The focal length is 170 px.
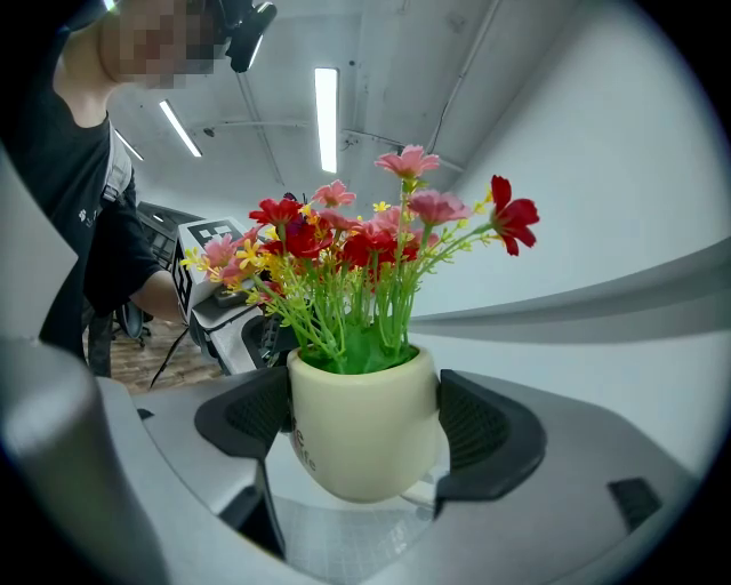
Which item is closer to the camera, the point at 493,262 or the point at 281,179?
the point at 493,262

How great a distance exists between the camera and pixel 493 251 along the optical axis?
2.839 feet

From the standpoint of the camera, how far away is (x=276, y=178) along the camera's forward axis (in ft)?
9.817

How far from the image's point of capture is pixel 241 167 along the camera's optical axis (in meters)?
2.908

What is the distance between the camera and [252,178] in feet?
10.121

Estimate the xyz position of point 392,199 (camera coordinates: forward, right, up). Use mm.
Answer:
(2636, 511, 1462)

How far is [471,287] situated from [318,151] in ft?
9.236

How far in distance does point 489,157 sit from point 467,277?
107.8 centimetres

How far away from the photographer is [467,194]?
134.6 centimetres

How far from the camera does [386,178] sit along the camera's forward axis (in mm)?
2263

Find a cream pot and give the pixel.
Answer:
(359, 457)

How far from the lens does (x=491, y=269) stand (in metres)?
0.853

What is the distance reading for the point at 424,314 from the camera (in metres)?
1.603

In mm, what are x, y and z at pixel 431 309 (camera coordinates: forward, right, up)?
(1499, 635, -190)

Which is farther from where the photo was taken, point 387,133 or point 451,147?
point 387,133

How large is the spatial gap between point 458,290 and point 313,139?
2.758 metres

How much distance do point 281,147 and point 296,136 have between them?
440mm

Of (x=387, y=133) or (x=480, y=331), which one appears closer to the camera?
(x=480, y=331)
